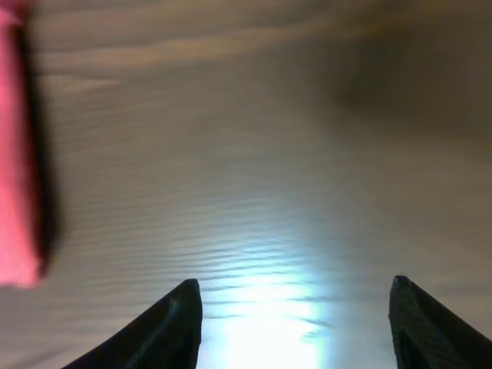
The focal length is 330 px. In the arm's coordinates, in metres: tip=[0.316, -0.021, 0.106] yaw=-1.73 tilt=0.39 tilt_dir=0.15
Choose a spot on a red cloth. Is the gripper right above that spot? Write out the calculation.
Red cloth: at (3, 260)
Going straight down, the gripper lands at: (317, 228)
Error right in the image: about -0.227 m
Error up in the image: about -0.030 m
Image right, in the arm's axes = (cos(yaw), sin(yaw)) = (cos(-1.73), sin(-1.73)) = (-0.159, -0.987)
Image up, in the arm's axes = (-sin(yaw), cos(yaw)) = (0.987, -0.159)
Move = error right * image right + error up * image up = -0.227 * (-0.159, -0.987) + (-0.030) * (0.987, -0.159) = (0.006, 0.229) m
New position = tip + move = (0.316, -0.021) + (0.006, 0.229) = (0.322, 0.208) m
Length of the move = sqrt(0.006^2 + 0.229^2) = 0.229 m
Lined up (within 0.02 m)? 0.229 >= 0.02, so no
